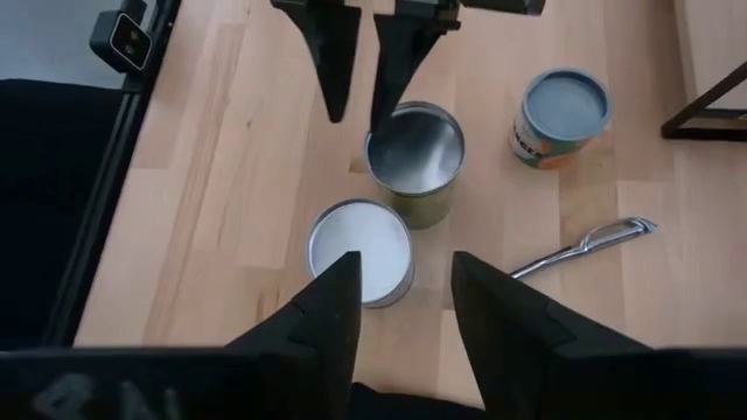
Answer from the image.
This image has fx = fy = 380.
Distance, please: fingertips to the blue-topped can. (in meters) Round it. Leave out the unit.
0.25
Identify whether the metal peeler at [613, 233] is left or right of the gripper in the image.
right
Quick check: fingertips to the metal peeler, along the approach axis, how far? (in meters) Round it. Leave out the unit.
0.19
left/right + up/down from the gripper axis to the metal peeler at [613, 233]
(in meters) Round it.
right by 0.19 / down by 0.07
